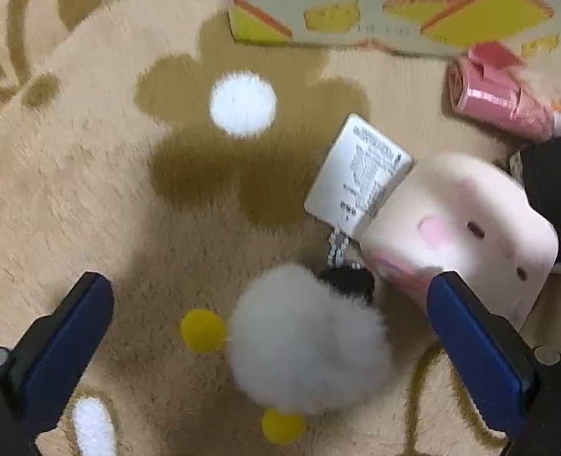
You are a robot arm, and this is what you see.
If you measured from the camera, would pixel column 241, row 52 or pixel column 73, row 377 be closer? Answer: Pixel column 73, row 377.
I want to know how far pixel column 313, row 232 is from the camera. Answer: ~16.5 centimetres.
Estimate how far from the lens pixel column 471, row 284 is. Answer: ~11.6 centimetres.
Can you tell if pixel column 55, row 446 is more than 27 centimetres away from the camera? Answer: No.
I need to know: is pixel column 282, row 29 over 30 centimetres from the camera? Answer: No.
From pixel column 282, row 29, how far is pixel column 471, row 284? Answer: ~14.6 centimetres.
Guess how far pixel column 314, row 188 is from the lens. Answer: ~16.5 centimetres.
